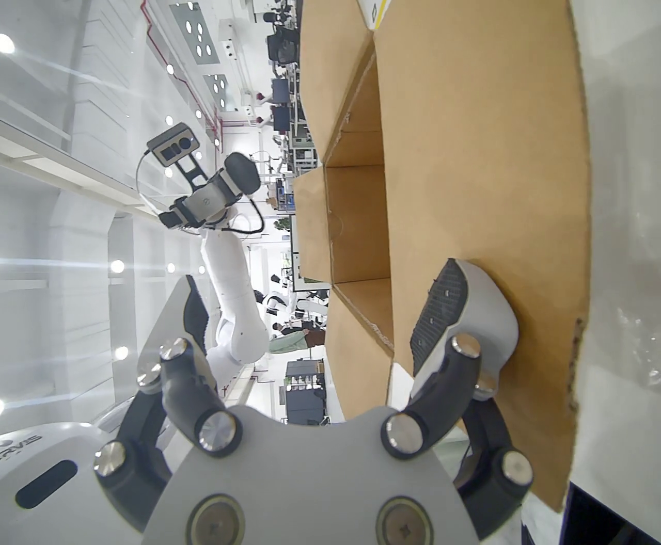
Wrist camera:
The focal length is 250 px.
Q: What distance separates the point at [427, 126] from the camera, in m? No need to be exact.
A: 0.12 m
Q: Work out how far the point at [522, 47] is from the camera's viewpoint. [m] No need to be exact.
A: 0.07 m
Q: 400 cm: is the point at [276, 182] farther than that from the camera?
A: yes
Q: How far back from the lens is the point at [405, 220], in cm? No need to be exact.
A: 15 cm
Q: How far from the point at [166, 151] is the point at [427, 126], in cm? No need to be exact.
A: 37 cm
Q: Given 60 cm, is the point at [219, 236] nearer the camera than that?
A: yes
